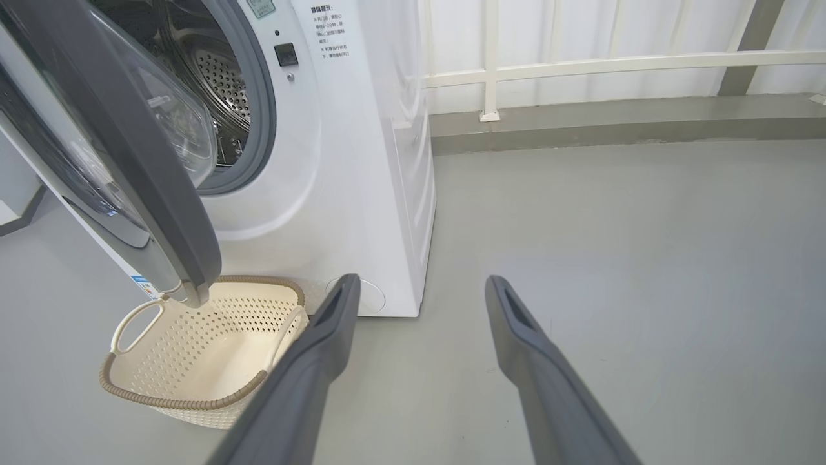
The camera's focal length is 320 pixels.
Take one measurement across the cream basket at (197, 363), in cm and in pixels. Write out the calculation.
Real size ≈ 23.2 cm
Endpoints: (177, 418), (230, 276)
Apparent size = √((230 - 177)² + (418 - 276)²) = 152 px
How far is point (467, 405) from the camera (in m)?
0.45
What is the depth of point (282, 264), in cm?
52.0
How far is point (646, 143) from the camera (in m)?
1.05
